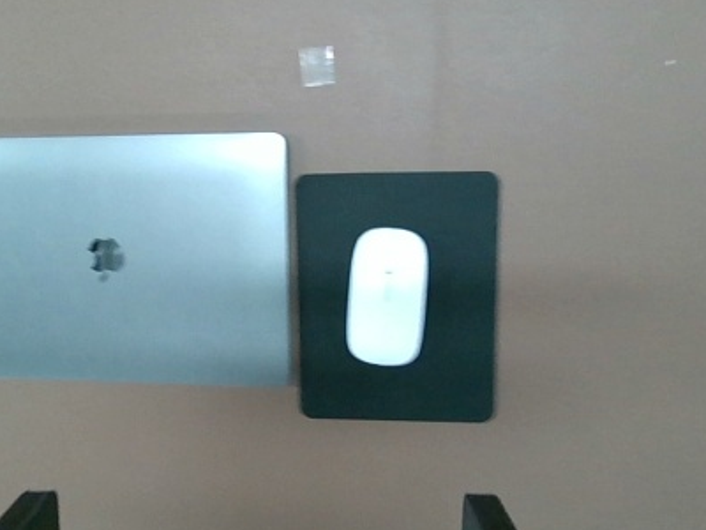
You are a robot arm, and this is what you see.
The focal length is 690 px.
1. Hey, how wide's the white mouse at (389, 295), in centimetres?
6.4 cm
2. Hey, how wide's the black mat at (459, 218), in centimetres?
16.0 cm
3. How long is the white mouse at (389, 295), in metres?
0.112 m
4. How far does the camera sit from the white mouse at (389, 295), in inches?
21.9 in
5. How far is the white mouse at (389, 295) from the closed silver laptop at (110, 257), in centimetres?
23.3 cm
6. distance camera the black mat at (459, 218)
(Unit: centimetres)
54.1 cm
